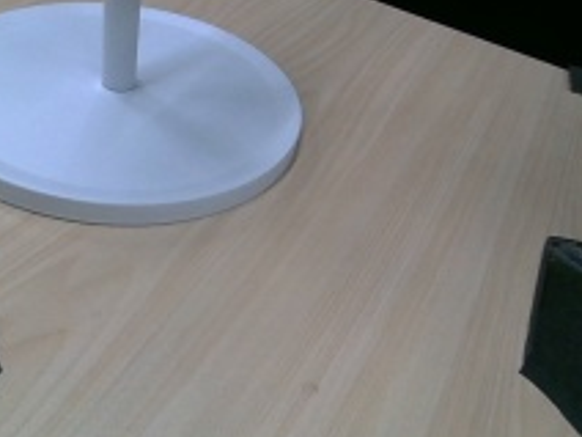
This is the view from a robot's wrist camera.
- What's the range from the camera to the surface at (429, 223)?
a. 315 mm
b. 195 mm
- a. 315 mm
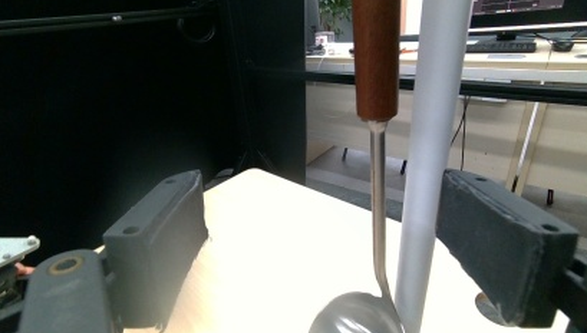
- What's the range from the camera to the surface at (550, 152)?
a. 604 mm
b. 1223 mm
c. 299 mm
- b. 1223 mm
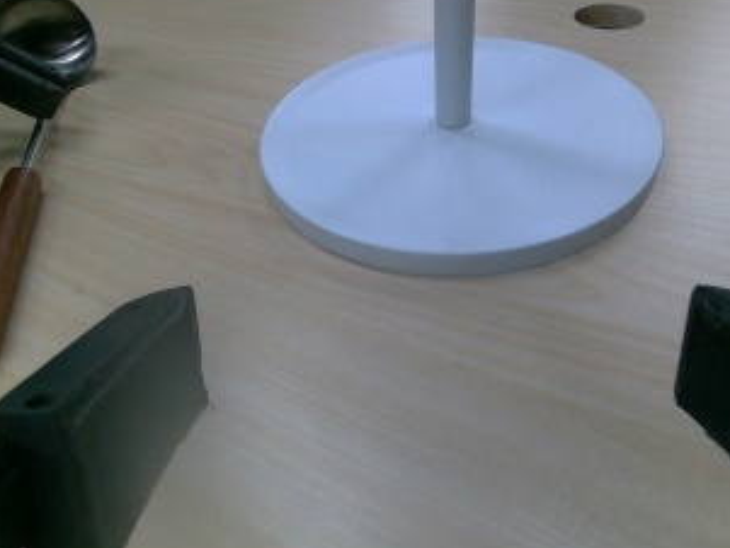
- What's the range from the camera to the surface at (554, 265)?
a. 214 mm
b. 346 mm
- a. 214 mm
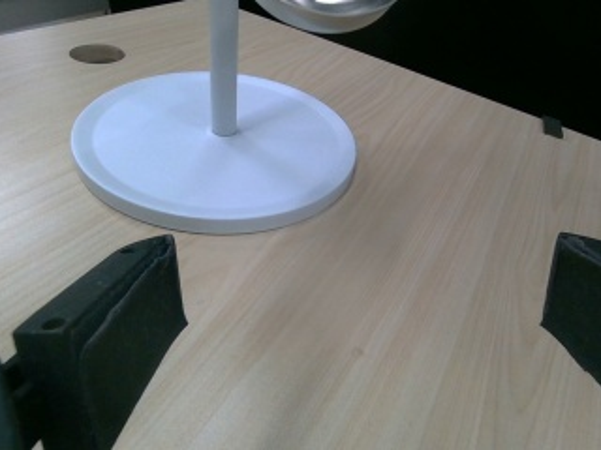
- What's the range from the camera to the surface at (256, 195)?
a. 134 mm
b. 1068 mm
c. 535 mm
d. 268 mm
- d. 268 mm
